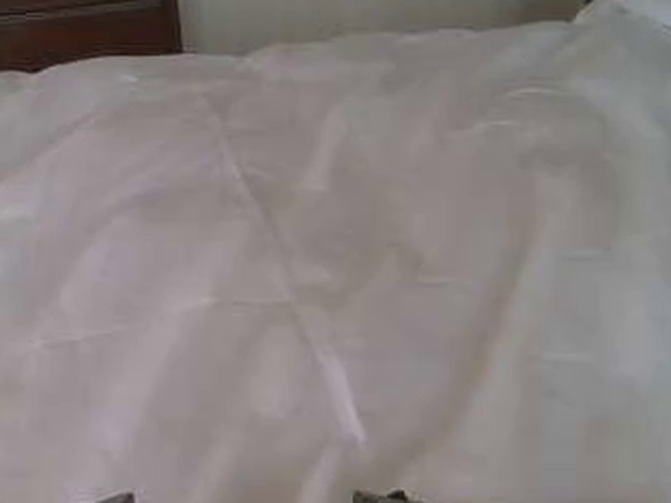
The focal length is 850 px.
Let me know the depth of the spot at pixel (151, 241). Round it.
around 0.59 m

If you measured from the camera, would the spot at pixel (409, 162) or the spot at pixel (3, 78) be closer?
the spot at pixel (409, 162)

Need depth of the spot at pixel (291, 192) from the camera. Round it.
around 0.68 m

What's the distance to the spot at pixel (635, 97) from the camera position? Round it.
around 0.88 m

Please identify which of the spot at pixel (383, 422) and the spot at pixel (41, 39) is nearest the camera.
the spot at pixel (383, 422)

